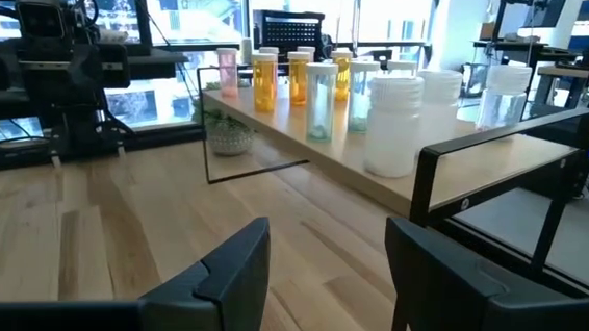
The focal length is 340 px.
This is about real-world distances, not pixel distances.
**Work out how far pixel <252, 274> is from pixel <160, 146>. No need to be exact. Reply in plain English.**
Estimated: 695 mm.

**Work out how far pixel <286, 25> is from pixel <244, 186>. No need to be exact. Reply in plain English.**
Estimated: 2148 mm.

**Work out how far pixel <410, 319> is from pixel <327, 259>. No need to be exact. Reply in plain English.**
Estimated: 292 mm.

**From the camera, how far is pixel <160, 146>? No need to be exact. Reply in plain English.**
716 mm.

